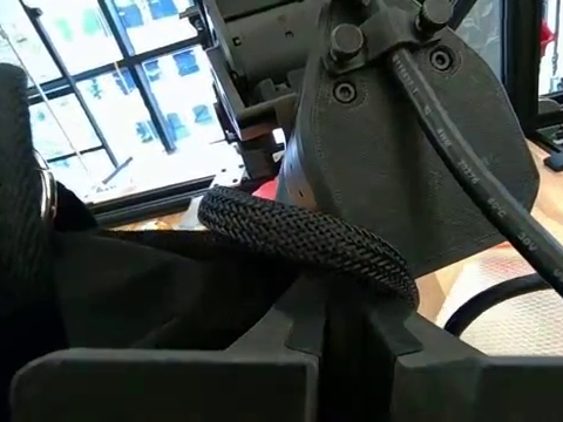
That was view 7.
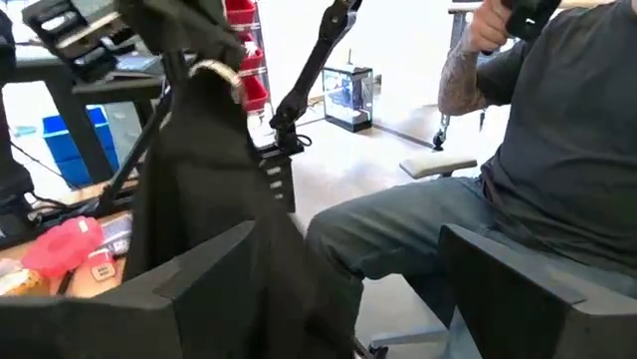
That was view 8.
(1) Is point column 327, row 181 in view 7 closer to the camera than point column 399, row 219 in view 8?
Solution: Yes
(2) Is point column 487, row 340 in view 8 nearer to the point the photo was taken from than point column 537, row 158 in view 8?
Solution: Yes
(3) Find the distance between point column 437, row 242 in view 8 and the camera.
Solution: 69.8 cm
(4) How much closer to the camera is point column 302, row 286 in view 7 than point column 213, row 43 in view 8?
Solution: 16.1 cm
